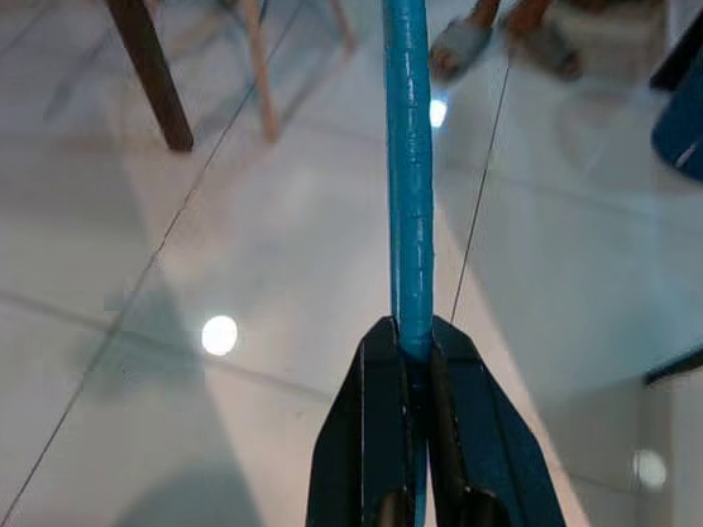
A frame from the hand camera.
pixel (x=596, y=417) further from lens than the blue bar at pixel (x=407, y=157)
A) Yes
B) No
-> A
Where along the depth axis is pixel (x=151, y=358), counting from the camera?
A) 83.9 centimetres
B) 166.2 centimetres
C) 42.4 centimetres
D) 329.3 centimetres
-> A
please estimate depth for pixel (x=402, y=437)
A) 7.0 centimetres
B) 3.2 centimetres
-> A
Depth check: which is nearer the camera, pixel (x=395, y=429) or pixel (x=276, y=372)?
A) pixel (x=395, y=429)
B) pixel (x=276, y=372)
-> A
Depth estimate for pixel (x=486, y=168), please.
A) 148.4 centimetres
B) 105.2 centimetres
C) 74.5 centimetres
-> B
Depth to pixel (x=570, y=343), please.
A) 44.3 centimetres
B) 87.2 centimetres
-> B
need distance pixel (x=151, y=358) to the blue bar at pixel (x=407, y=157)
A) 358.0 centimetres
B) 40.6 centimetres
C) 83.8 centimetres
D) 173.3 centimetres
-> C
